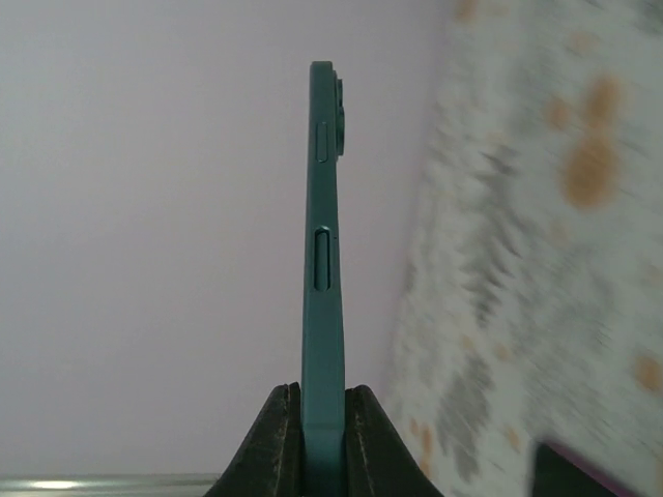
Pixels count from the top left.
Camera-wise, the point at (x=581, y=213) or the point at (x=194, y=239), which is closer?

the point at (x=581, y=213)

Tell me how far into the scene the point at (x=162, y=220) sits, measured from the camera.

51.3 cm

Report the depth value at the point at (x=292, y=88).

49.1 cm

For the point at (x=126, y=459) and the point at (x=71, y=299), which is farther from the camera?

the point at (x=126, y=459)

